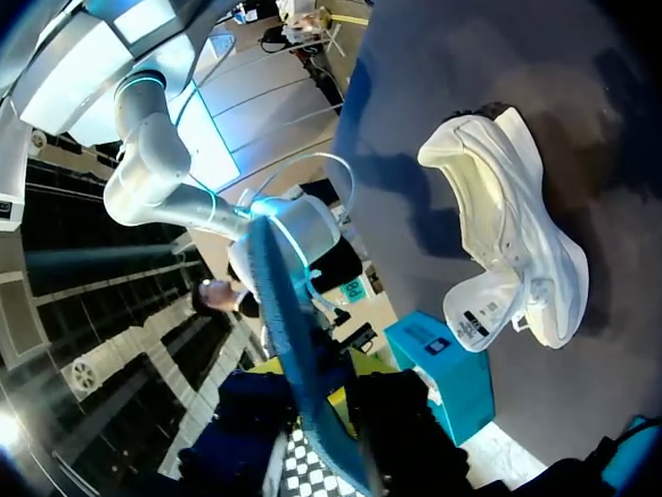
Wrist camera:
Q1. Please tell me the depth of the point at (289, 178) as seen from the camera.
A1. Around 2.16 metres.

Q2. Please tell me the depth of the point at (180, 441) as seen from the camera.
A2. Around 2.69 metres.

Q3. Please tell me the depth of the point at (171, 372) as seen from the camera.
A3. Around 3.61 metres.

Q4. Please tell me the depth of the point at (263, 179) as seen from the camera.
A4. Around 2.10 metres.

